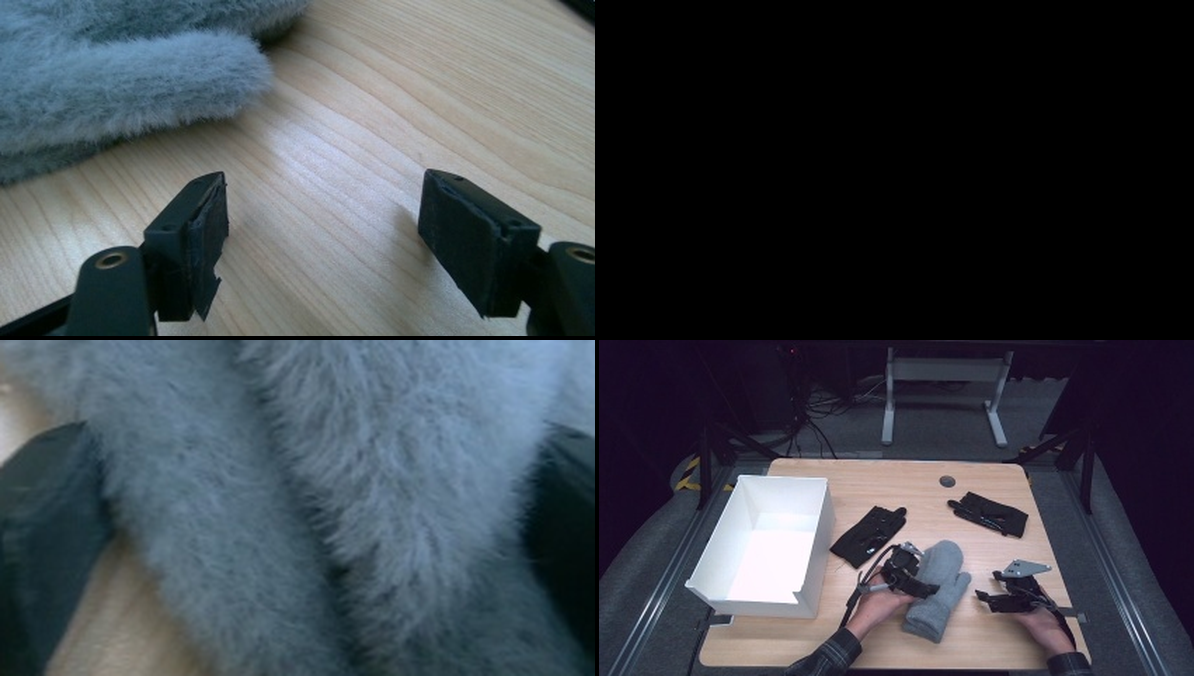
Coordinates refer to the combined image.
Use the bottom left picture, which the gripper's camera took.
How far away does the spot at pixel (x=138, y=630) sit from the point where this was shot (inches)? around 4.0 in
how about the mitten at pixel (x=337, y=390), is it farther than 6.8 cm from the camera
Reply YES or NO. YES
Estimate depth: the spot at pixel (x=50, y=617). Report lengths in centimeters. around 7.3 cm
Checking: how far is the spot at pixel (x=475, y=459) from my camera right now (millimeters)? around 92 mm
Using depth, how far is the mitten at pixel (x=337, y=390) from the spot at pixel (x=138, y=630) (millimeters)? around 55 mm
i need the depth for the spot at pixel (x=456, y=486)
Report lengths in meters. around 0.092 m
